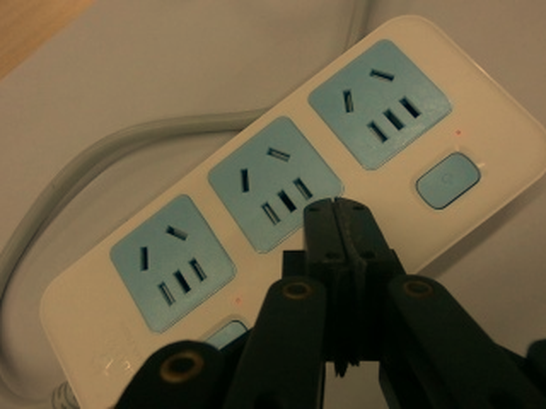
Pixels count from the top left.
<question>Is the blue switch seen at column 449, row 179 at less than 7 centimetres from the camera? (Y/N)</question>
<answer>N</answer>
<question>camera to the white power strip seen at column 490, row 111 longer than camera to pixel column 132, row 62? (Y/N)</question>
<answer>N</answer>
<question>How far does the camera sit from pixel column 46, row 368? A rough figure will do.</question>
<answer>approximately 16 centimetres</answer>
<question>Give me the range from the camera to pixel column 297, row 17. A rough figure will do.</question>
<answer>approximately 17 centimetres</answer>
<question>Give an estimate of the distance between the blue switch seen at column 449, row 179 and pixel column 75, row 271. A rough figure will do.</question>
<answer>approximately 13 centimetres</answer>
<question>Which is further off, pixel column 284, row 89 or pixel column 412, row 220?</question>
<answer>pixel column 284, row 89</answer>
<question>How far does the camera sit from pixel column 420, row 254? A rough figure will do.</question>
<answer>approximately 10 centimetres</answer>
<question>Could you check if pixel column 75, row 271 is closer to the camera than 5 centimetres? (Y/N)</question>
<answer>N</answer>
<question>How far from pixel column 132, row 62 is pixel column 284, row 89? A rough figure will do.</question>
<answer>approximately 8 centimetres</answer>
